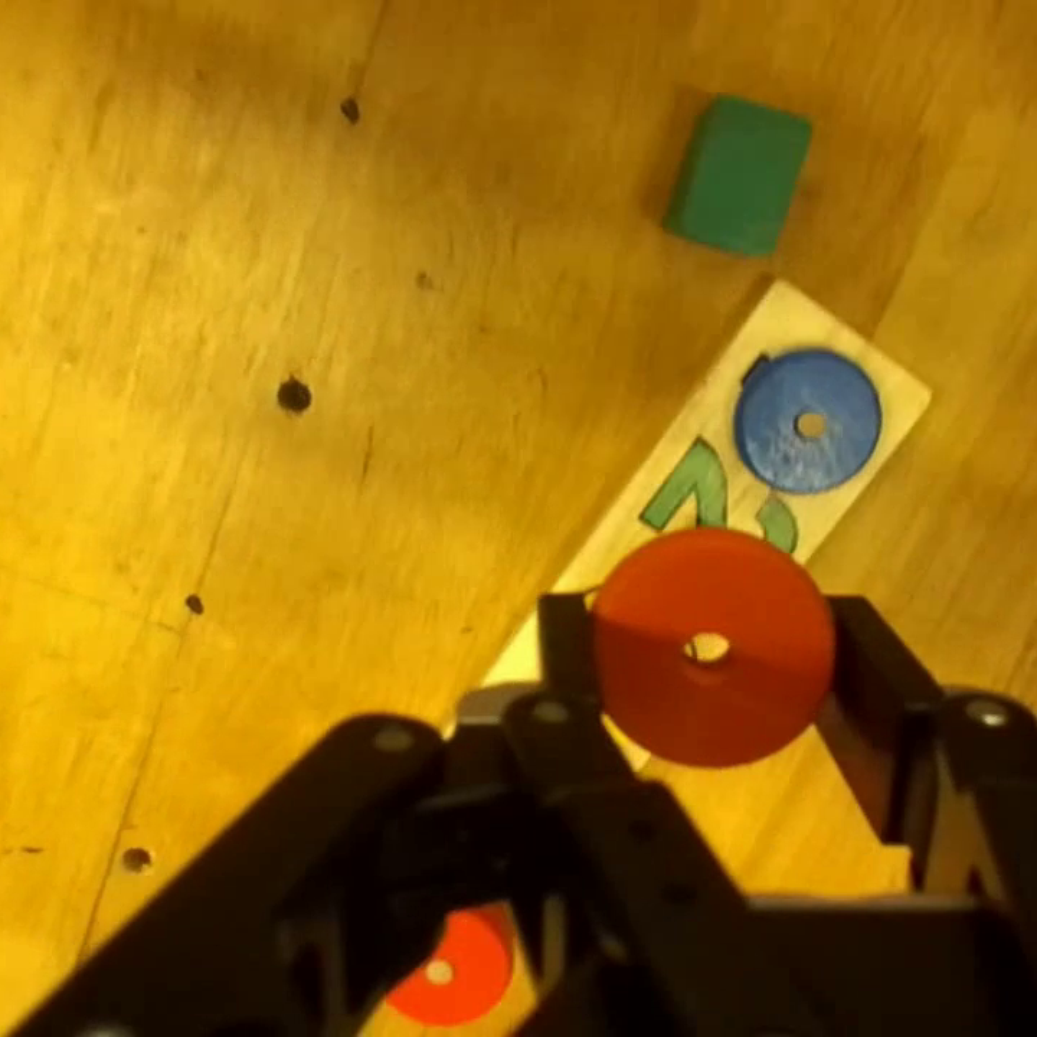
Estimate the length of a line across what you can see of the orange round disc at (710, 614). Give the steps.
Physical span ≈ 3.7 cm
Endpoints: (698, 529), (732, 766)
Apparent span = √((732 - 698)² + (766 - 529)²) = 239 px
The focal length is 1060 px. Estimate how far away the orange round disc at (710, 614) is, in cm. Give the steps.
Depth = focal length · physical span / apparent span = 1060 · 3.7 / 239 = 16.4 cm
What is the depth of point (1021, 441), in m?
0.294
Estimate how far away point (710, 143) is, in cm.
24.3
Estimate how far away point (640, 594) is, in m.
0.164
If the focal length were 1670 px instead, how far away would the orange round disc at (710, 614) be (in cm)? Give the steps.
Depth = focal length · physical span / apparent span = 1670 · 3.7 / 239 = 25.9 cm
